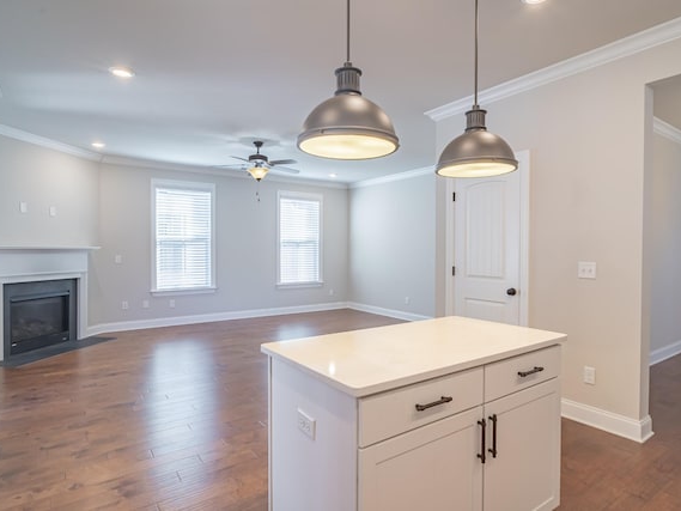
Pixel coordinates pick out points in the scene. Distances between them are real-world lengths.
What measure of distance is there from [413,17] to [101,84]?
109 inches

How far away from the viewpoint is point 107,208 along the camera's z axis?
6.45m

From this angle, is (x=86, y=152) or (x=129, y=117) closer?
(x=129, y=117)

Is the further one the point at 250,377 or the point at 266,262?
the point at 266,262

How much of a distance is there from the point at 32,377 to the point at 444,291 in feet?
14.4

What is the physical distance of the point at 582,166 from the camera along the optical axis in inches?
121

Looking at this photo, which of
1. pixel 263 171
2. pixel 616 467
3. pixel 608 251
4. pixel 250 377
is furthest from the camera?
pixel 263 171

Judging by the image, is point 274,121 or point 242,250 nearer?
point 274,121

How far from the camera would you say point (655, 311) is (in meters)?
4.55

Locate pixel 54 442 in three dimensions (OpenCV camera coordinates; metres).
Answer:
(-2.00, 1.31, 2.83)

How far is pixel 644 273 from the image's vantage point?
279cm

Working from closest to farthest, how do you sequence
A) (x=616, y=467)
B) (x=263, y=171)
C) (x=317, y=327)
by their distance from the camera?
(x=616, y=467) → (x=263, y=171) → (x=317, y=327)

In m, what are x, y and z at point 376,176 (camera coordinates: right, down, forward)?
(0.72, -1.57, 7.95)

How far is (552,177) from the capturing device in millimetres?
3272

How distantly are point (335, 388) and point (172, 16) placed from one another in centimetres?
249

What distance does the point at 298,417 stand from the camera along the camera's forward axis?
5.08 feet

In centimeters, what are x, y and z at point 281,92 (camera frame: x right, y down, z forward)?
(-54, -151, 371)

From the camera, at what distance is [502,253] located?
3.58m

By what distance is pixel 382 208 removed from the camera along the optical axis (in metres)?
8.11

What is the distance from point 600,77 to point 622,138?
20.3 inches

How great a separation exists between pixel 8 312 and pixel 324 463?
535 cm

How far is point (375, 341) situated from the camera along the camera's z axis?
188cm

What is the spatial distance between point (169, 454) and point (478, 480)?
6.71ft
